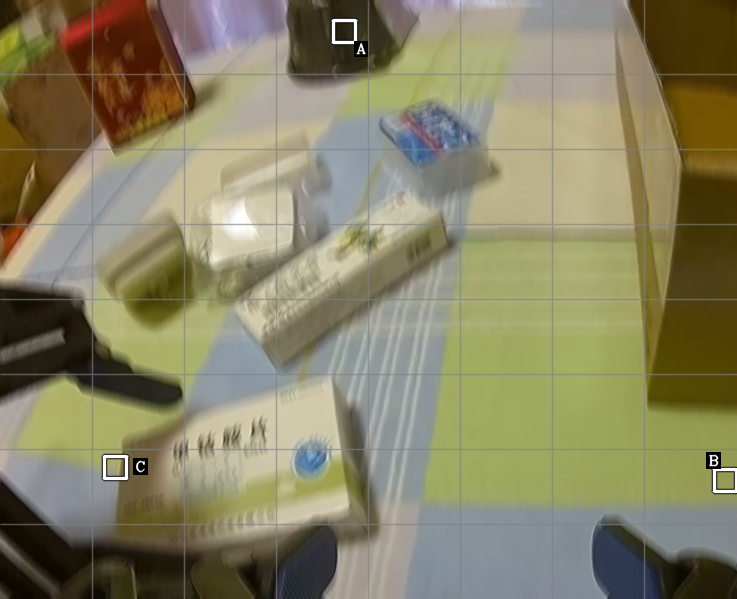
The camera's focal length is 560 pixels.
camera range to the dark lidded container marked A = 54.4 cm.
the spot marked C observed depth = 29.7 cm.
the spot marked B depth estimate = 19.7 cm.
